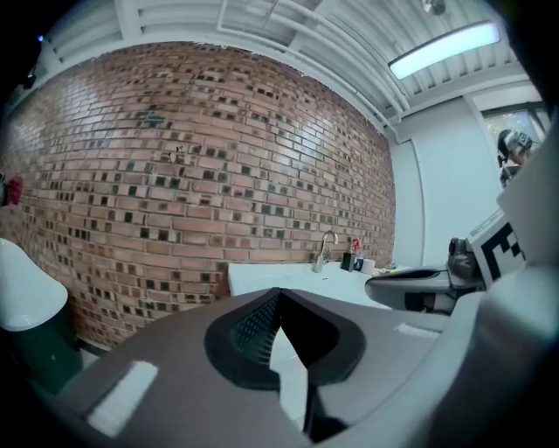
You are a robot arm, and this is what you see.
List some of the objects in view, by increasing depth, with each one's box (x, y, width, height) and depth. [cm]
silver faucet: [314, 230, 24, 43], 75.2 cm
white cup: [362, 259, 14, 16], 78.7 cm
black container: [341, 252, 14, 20], 82.0 cm

